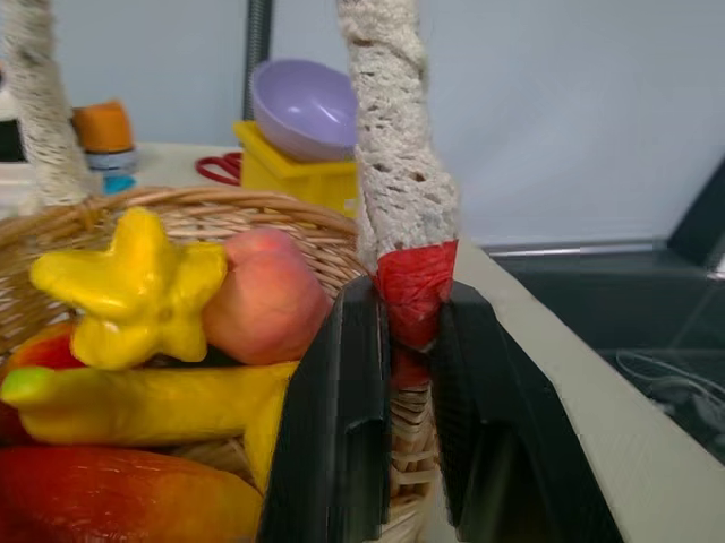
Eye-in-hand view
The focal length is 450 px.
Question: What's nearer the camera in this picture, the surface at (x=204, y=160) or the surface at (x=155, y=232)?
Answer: the surface at (x=155, y=232)

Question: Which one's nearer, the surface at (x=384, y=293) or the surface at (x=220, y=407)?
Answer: the surface at (x=384, y=293)

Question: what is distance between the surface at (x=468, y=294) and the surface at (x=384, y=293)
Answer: 1.5 cm

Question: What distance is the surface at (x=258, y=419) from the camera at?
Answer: 19.1 cm

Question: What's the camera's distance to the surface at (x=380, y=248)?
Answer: 8.2 cm

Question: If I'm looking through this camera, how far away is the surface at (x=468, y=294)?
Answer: 7.9 cm

